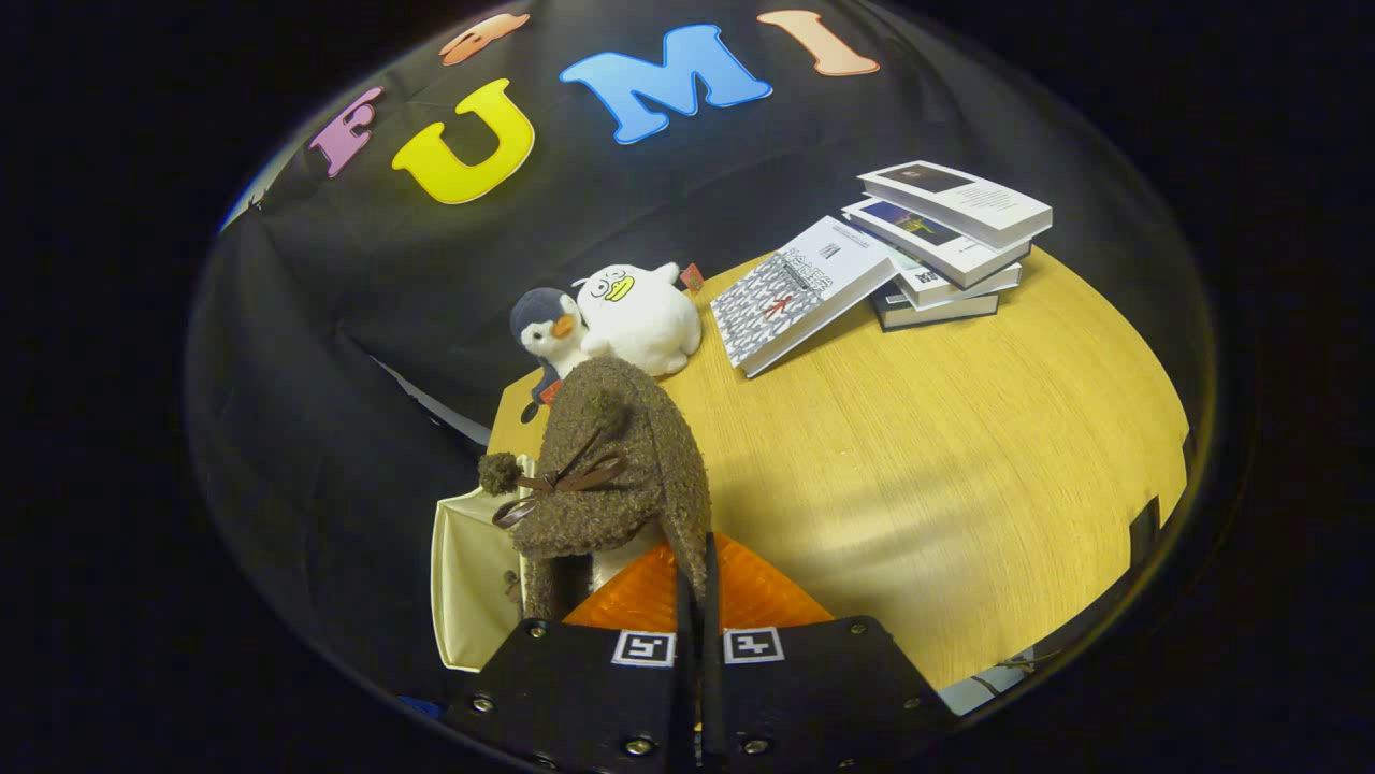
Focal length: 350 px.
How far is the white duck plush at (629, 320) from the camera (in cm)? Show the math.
Real span ≈ 16.1 cm
Opposite edges: (587, 326), (697, 312)
Span in the image = √((697 - 587)² + (326 - 312)²) = 111 px
Depth = focal length × real span / span in the image = 350 × 16.1 / 111 = 50.8 cm
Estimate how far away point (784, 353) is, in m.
0.428
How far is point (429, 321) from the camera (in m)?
0.695
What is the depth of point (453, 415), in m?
0.946
